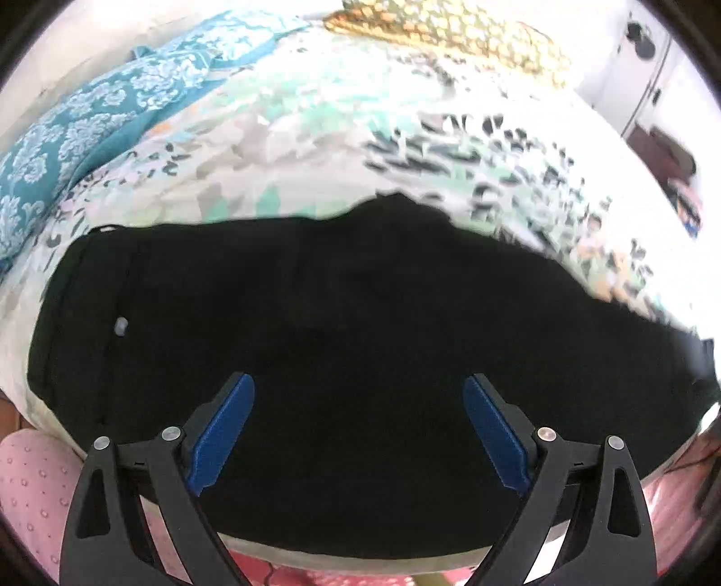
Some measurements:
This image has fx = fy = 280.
[request] What is the depth separation between the surface at <303, 504> and the surface at <217, 187>, the farther of the two? Measure in millimeters.
[reply] 133 mm.
[request] the camera and the surface at <435, 192> less than 190 mm apart? Yes or no?
[reply] No.
[request] The surface at <289, 65> or the surface at <251, 127>, farther from camera?
[reply] The surface at <289, 65>.
[request] Given 110 mm, is the surface at <534, 412> nearer the camera than that? Yes or no?
[reply] No.
[request] Depth estimate for the surface at <538, 208>, please. Measure in millimeters.
[reply] 285 mm.
[request] If you stretched a string from the surface at <538, 208> straight to the surface at <217, 187>, how long would it be? Measure in millimeters.
[reply] 380 mm.
[request] Judging from the image, how far is the surface at <251, 127> from the surface at <534, 412>? Measure in millimeters.
[reply] 451 mm.
